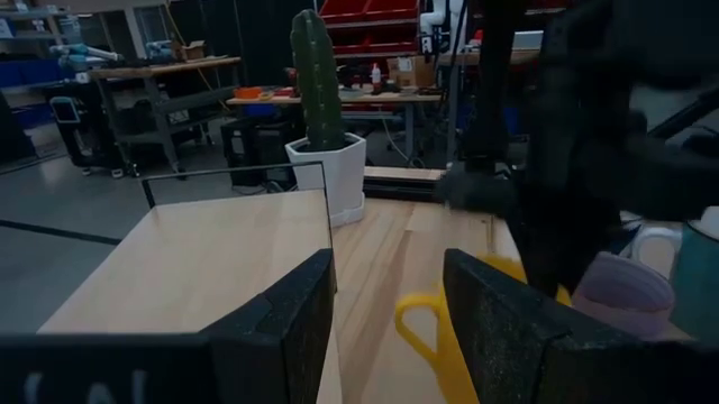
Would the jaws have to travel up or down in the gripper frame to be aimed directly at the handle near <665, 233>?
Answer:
In the gripper's own frame, the vertical direction toward the handle near <665, 233> is down.
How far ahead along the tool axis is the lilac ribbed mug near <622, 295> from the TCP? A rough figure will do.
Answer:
Still 19 cm.
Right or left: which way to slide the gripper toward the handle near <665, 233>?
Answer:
Right, I think.
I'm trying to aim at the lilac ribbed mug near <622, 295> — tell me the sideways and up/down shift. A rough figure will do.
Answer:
Shift it 23 cm to the right and 14 cm down.
